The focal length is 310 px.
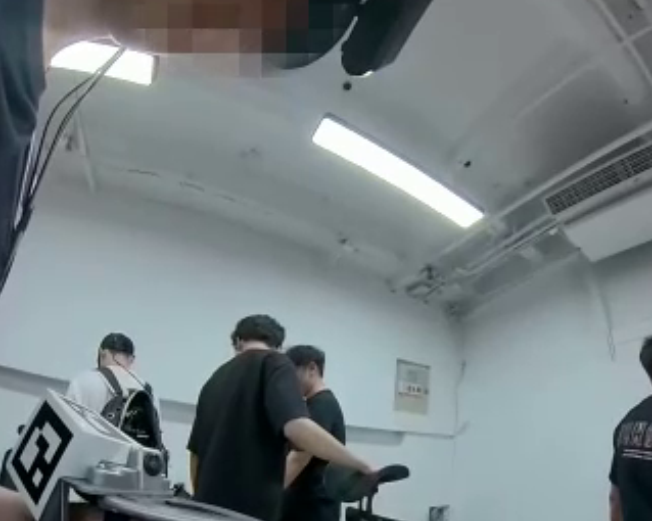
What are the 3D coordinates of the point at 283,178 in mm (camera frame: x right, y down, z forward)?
(-368, -690, 2830)

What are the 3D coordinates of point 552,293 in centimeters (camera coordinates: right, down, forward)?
(219.7, 18.4, 254.9)

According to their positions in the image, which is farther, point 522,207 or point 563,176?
point 522,207

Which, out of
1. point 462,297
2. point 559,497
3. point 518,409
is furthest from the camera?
point 462,297

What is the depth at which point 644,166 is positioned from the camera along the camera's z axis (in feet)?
4.59

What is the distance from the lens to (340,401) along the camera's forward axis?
265.6 centimetres

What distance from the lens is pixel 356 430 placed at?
2601 mm

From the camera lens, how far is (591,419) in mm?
1621

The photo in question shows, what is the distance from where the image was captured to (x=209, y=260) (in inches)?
112.93

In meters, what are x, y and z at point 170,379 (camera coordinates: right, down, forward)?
(-1.248, 0.823, 2.312)

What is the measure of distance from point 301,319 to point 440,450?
81.44 inches

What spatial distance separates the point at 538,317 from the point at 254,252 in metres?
2.83

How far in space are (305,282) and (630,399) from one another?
3.04m

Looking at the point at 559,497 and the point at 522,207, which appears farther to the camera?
the point at 522,207

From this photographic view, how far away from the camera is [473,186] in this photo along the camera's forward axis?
262.9 centimetres

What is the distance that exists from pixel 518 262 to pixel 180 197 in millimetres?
3363

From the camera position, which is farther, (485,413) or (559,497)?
(485,413)

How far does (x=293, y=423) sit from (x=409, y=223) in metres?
2.48

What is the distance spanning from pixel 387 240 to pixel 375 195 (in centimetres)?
50.3

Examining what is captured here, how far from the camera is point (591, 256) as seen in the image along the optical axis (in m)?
2.05

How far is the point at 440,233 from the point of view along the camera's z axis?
9.870 ft

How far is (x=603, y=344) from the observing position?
72.02 inches

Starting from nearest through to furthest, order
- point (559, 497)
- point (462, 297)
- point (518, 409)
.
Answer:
point (559, 497) < point (518, 409) < point (462, 297)
